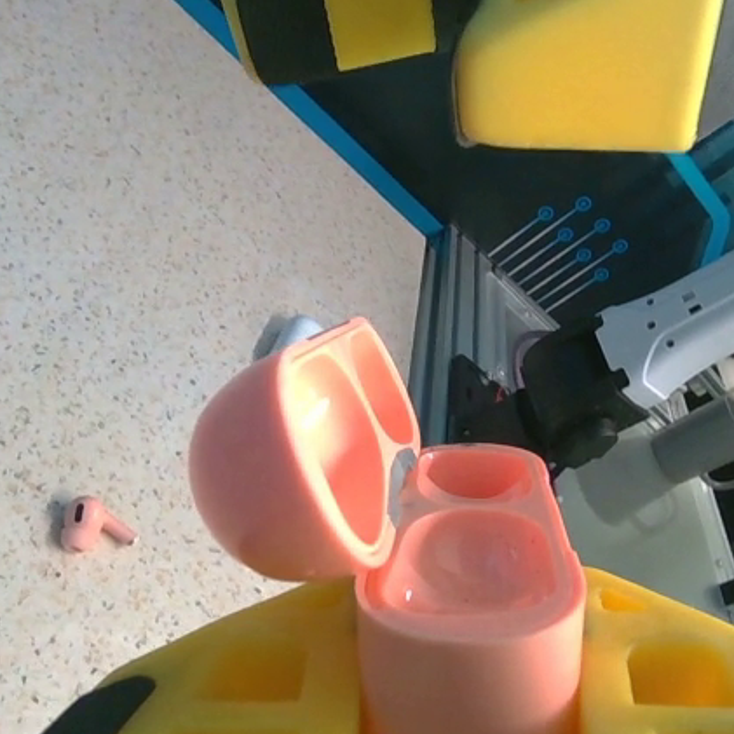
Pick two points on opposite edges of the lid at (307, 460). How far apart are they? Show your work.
True size ≈ 1.9 cm
Edge pixels: (265, 359), (353, 572)
Size in pixels = √((353 − 265)² + (572 − 359)²) = 230 px
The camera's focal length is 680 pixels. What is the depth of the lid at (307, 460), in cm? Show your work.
Depth = focal length × true size / size in pixels = 680 × 1.9 / 230 = 5.6 cm
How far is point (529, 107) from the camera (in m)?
0.091
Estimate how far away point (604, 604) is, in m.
0.079
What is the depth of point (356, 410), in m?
0.079
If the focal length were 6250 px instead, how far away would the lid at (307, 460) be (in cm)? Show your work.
Depth = focal length × true size / size in pixels = 6250 × 1.9 / 230 = 51.6 cm
